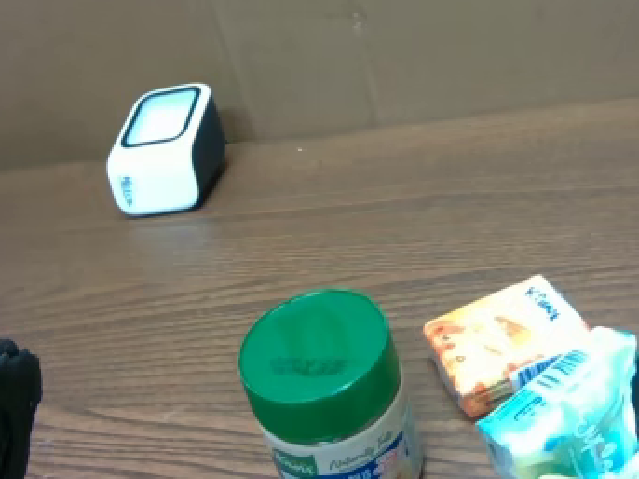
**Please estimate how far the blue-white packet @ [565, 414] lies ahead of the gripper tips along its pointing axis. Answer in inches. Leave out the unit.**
4.0

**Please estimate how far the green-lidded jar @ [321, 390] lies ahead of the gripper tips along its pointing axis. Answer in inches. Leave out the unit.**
3.9

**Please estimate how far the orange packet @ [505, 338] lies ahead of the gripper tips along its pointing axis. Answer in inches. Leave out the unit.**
6.6

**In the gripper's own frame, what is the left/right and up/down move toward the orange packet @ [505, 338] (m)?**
right by 0.080 / down by 0.142

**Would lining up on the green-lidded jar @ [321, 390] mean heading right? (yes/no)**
no

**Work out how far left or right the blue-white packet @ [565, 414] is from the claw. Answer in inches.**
right by 3.4

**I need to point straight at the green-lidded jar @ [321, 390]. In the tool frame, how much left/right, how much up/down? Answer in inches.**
left by 0.4 / down by 4.2

